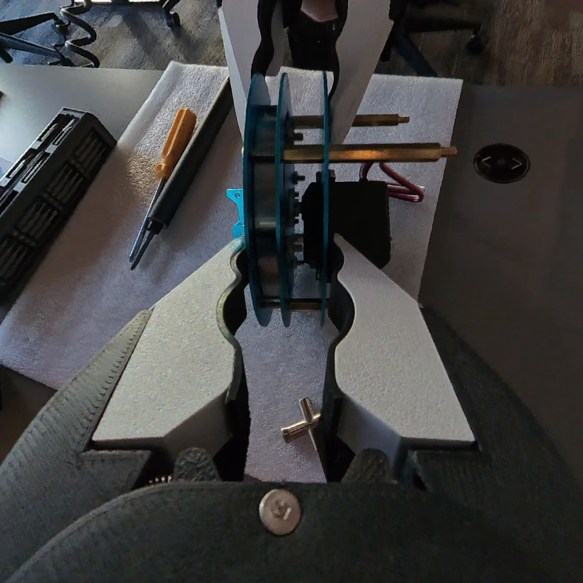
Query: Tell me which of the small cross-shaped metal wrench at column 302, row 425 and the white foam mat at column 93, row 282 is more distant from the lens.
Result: white foam mat
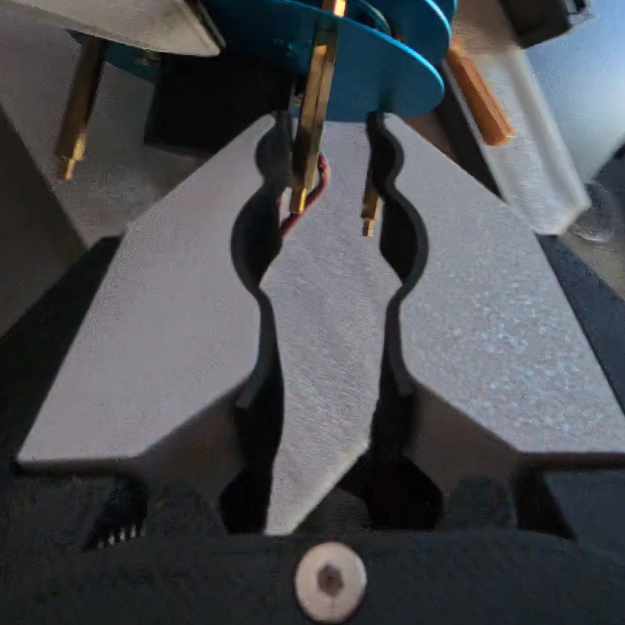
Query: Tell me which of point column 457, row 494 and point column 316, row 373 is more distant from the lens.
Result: point column 316, row 373
